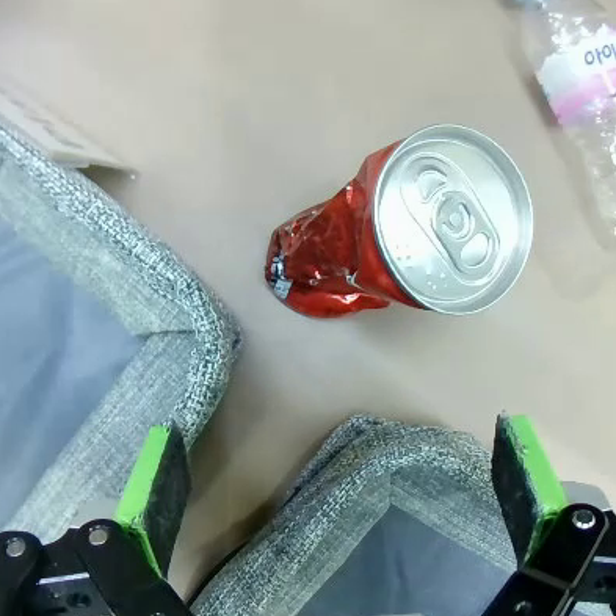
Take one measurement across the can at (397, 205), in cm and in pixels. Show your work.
Actual span ≈ 4.2 cm
Endpoints: (396, 141), (400, 300)
Span in the image = √((400 - 396)² + (300 - 141)²) = 159 px
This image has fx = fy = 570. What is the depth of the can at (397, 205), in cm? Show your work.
Depth = focal length · actual span / span in the image = 570 · 4.2 / 159 = 15.1 cm
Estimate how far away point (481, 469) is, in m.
0.179
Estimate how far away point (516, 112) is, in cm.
28.9
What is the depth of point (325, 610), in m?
0.234
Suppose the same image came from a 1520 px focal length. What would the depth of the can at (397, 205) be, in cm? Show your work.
Depth = focal length · actual span / span in the image = 1520 · 4.2 / 159 = 40.2 cm
